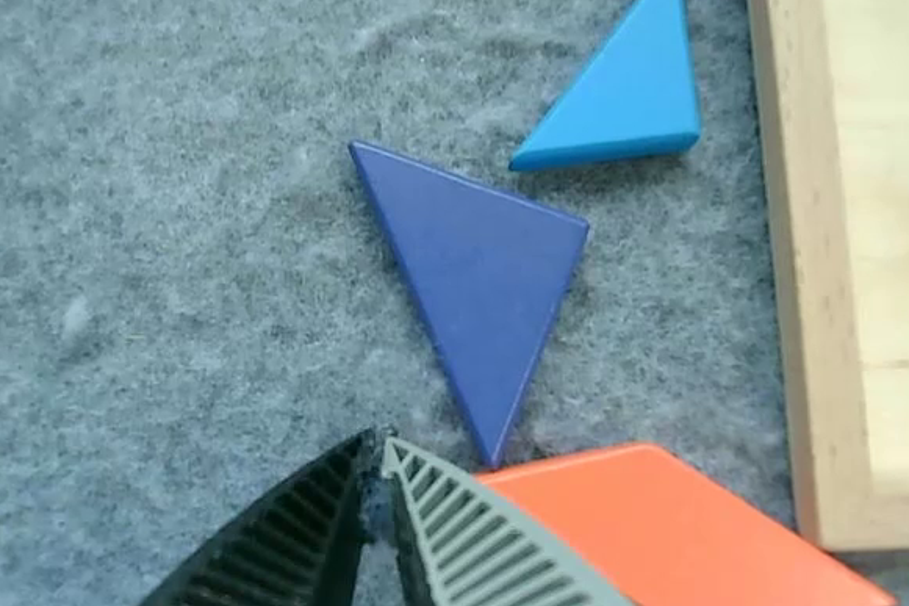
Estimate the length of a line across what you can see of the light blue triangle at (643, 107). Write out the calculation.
Physical size ≈ 2.3 cm
Edge pixels: (589, 65), (691, 145)
Size in the image = √((691 - 589)² + (145 - 65)²) = 130 px
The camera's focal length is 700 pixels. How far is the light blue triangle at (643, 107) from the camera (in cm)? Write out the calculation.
Distance from the camera = focal length × physical size / size in the image = 700 × 2.3 / 130 = 12.4 cm
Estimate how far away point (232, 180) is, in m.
0.141
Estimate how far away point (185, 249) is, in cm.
14.1
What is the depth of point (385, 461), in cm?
12.2
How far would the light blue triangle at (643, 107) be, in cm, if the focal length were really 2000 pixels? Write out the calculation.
Distance from the camera = focal length × physical size / size in the image = 2000 × 2.3 / 130 = 35.4 cm
